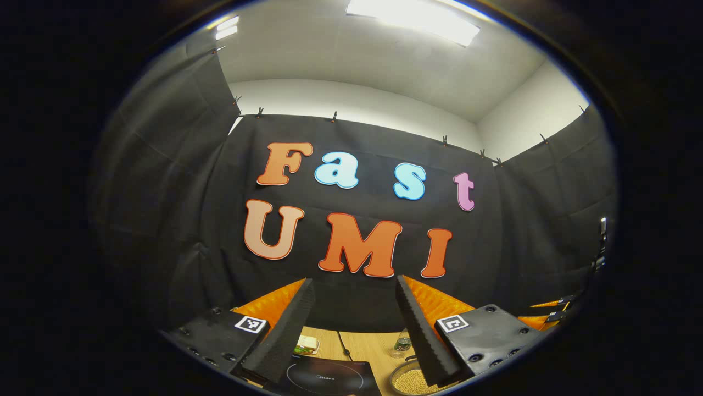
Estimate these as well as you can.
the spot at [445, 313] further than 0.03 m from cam yes
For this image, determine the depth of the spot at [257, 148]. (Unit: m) 0.98
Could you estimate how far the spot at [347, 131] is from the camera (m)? 1.07
